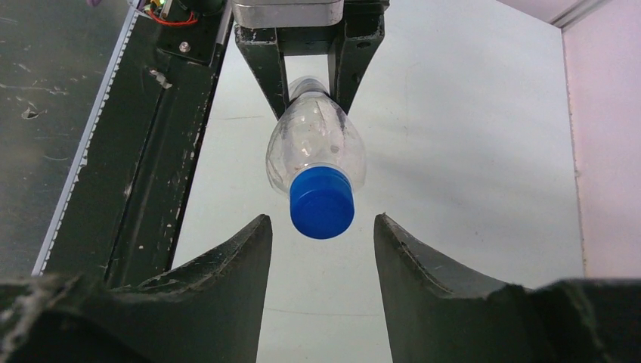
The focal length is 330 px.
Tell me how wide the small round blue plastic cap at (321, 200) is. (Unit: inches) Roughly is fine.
1
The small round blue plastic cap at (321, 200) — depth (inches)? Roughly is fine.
6
